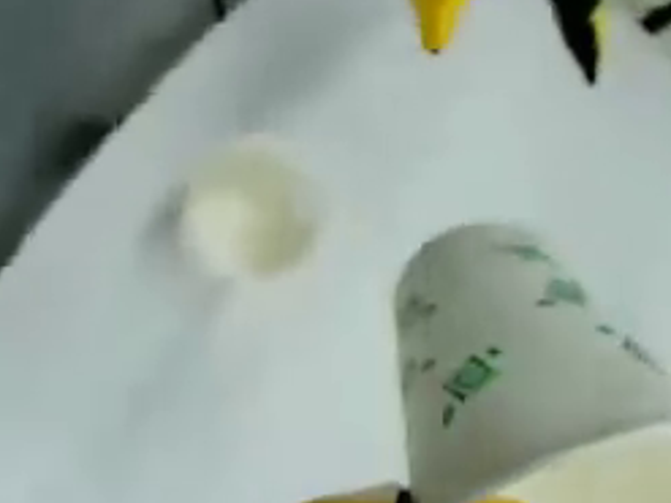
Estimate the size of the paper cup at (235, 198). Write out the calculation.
Actual size ≈ 6.7 cm
Endpoints: (209, 159), (283, 270)
Apparent size = √((283 - 209)² + (270 - 159)²) = 133 px
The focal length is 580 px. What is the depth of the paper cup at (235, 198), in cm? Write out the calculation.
Distance from the camera = focal length × actual size / apparent size = 580 × 6.7 / 133 = 29.2 cm
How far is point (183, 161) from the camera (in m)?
0.358
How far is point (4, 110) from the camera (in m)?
0.264
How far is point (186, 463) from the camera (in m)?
0.324
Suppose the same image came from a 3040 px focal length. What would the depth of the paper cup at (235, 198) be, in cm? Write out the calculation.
Distance from the camera = focal length × actual size / apparent size = 3040 × 6.7 / 133 = 153.1 cm
